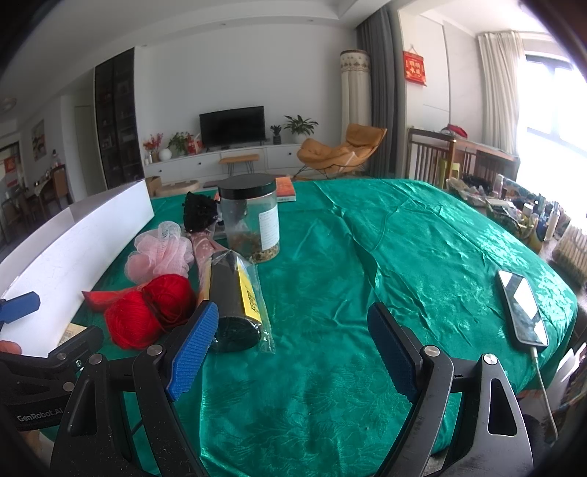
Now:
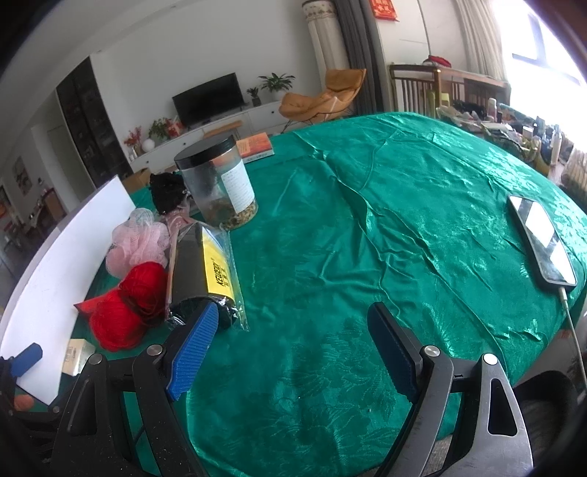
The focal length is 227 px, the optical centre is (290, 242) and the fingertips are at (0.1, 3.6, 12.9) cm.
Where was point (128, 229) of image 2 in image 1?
[156, 239]
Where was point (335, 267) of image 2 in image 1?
[346, 313]
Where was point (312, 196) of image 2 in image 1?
[330, 249]
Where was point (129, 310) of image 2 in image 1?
[151, 314]
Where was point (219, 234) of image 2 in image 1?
[249, 266]
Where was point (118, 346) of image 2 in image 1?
[131, 344]
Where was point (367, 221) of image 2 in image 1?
[376, 279]
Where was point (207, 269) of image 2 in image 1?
[243, 295]
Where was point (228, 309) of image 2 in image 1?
[259, 332]
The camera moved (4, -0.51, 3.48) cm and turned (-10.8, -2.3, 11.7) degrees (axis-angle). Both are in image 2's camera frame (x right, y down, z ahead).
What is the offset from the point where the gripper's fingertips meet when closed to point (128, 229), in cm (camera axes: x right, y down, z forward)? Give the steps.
Match in image 1: (156, 239)
Lens distortion: too large to triangulate
Depth ≈ 24.0 cm
Right of the camera ≈ -21.1 cm
Down from the camera ≈ -1.8 cm
From the fingertips = (right, down, depth) - fingertips = (-21.1, -1.8, 24.0) - (0.1, 3.6, 12.9) = (-21.2, -5.4, 11.1) cm
Between the fingers? no
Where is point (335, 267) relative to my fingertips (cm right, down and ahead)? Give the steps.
Match in image 1: (346, 313)
Lens distortion: too large to triangulate
Depth ≈ 21.1 cm
Right of the camera = (x - centre x) × depth / focal length = (335 - 290) × 21.1 / 227 = 4.2 cm
Down from the camera = (y - centre y) × depth / focal length = (267 - 242) × 21.1 / 227 = 2.3 cm
From the fingertips = (right, down, depth) - fingertips = (4.2, 2.3, 21.1) - (0.1, 3.6, 12.9) = (4.1, -1.3, 8.2) cm
Between the fingers? no
